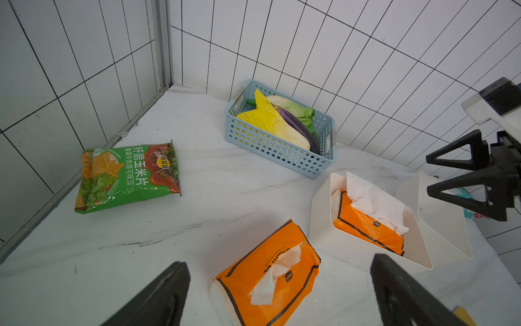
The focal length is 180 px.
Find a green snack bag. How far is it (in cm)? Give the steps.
Pixel: (125, 174)
Endpoints: (122, 147), (127, 203)
Size in pixels = √((127 − 122)² + (203 − 147)²) = 56 px
Actual size ≈ 10.0 cm
Distance = focal length × actual size / size in pixels = 180 × 10.0 / 56 = 32.1 cm
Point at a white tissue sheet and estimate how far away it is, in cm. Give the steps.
Pixel: (373, 201)
Endpoints: (368, 215), (383, 191)
Size in pixels = √((383 − 368)² + (215 − 191)²) = 28 px
Actual size ≈ 5.7 cm
Distance = focal length × actual size / size in pixels = 180 × 5.7 / 28 = 36.6 cm
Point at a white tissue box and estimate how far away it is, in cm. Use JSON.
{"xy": [440, 215], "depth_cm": 52.9}
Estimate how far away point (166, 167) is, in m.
0.340
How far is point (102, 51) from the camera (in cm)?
33.9
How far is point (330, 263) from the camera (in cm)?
36.9
